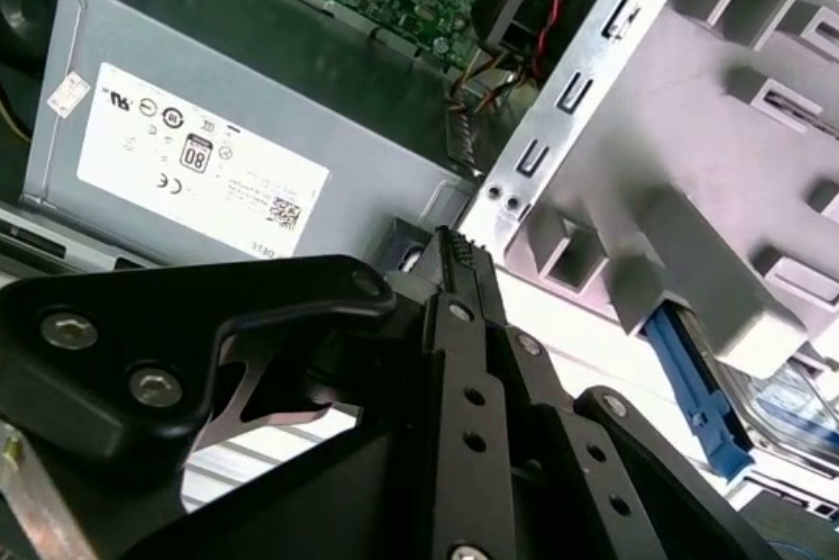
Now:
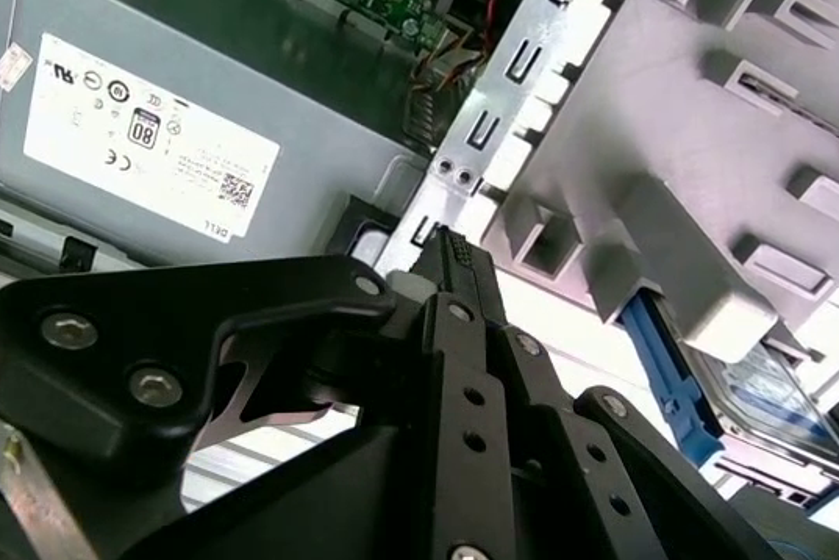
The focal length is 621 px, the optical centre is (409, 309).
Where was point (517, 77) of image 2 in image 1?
[568, 107]
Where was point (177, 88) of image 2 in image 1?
[230, 114]
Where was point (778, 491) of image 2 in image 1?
[805, 503]
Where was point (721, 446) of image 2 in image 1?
[751, 460]
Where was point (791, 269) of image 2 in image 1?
[811, 281]
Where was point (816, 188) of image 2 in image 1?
[837, 202]
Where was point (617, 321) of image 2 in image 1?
[641, 333]
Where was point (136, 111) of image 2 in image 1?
[189, 137]
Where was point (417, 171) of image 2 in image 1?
[464, 195]
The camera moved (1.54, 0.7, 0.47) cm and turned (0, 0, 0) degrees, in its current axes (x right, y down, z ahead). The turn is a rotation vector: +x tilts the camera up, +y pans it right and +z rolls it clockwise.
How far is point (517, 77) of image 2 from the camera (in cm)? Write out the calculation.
Match in image 1: (568, 107)
Lens distortion: small
Corrected for the turn = (568, 107) rotated by (0, 0, 0) degrees = (568, 107)
Shift in x = 568 − 517 = 51 px
Pixels from centre = 568 − 409 = 159 px
Depth = (focal length × move right − pixels from centre × move ahead) / shift = (621 × 1.54 − 159 × 0.47) / 51 = (956.34 − 74.73) / 51 = 881.61 / 51 = 17.3 cm
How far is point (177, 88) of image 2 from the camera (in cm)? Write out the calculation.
Match in image 1: (230, 114)
Lens distortion: small
Corrected for the turn = (230, 114) rotated by (0, 0, 0) degrees = (230, 114)
Shift in x = 230 − 177 = 53 px
Pixels from centre = 230 − 409 = -179 px
Depth = (focal length × move right − pixels from centre × move ahead) / shift = (621 × 1.54 − (-179) × 0.47) / 53 = (956.34 − (-84.13)) / 53 = 1040.47 / 53 = 19.6 cm
